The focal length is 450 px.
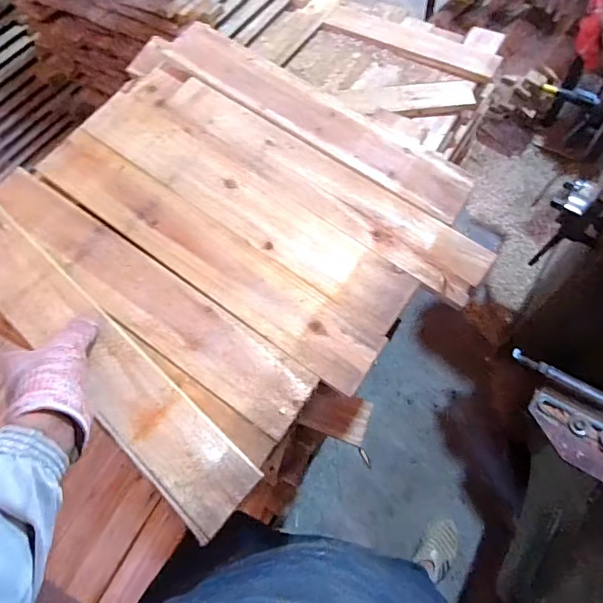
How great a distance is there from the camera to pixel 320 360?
497 millimetres

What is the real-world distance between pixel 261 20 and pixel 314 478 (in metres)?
1.29

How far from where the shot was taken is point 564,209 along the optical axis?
899 millimetres

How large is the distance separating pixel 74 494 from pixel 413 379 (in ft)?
3.36

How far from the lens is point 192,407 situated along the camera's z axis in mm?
474

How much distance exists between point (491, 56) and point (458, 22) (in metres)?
0.92

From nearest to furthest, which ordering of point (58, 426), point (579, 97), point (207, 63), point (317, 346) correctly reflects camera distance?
point (58, 426), point (317, 346), point (207, 63), point (579, 97)

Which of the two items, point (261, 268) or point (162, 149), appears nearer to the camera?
point (261, 268)

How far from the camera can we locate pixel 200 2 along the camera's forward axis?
0.84 metres

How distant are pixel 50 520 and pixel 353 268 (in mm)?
366

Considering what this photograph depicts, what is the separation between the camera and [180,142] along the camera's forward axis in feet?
1.98

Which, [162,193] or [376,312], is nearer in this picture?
[376,312]

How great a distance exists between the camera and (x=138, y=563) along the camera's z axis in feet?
3.74

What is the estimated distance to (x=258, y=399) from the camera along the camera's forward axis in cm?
49.1

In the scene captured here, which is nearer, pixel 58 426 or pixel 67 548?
pixel 58 426

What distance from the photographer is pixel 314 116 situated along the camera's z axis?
0.60m

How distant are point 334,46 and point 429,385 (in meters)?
1.06

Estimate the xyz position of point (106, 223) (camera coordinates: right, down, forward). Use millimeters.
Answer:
(-242, -100, 570)

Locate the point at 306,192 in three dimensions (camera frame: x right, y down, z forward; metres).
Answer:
(0.008, -0.142, 0.568)

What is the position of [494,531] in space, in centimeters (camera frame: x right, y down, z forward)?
(56.5, 66.4, 130.9)

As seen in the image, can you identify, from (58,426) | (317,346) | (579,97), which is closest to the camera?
(58,426)

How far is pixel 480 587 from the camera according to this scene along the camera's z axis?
126.0 centimetres

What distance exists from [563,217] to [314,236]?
2.224 feet
